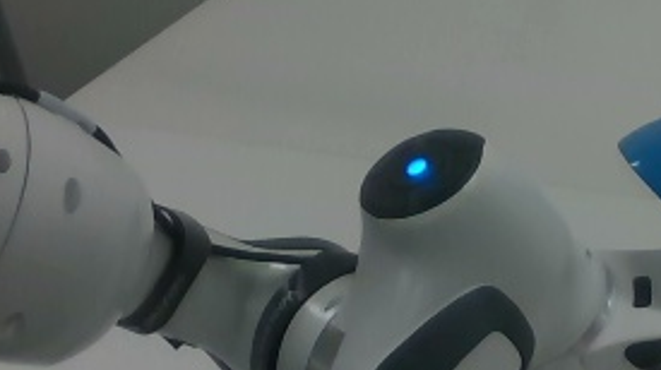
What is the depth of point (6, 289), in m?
0.559
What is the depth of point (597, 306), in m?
0.804
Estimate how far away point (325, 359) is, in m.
0.743
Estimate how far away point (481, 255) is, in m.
0.736
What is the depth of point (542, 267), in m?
0.761
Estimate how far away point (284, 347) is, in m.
0.768
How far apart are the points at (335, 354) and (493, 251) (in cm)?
9.6
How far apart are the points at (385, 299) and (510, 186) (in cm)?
8.6
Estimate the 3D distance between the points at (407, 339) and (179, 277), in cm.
12.5
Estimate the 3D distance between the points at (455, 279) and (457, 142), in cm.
7.0
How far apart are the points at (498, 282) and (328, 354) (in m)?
0.094
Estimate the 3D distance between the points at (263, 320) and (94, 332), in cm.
18.7
